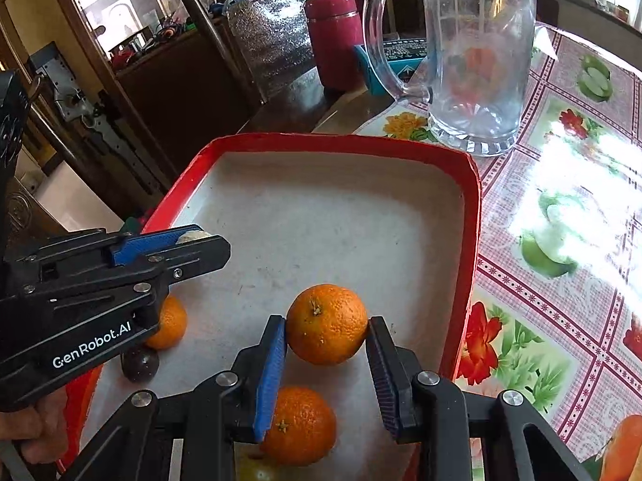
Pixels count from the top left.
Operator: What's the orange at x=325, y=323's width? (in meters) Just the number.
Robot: 0.03
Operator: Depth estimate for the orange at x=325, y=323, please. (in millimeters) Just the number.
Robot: 108
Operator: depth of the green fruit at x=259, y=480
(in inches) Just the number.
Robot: 4
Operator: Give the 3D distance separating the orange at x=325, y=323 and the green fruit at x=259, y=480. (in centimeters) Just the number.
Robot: 8
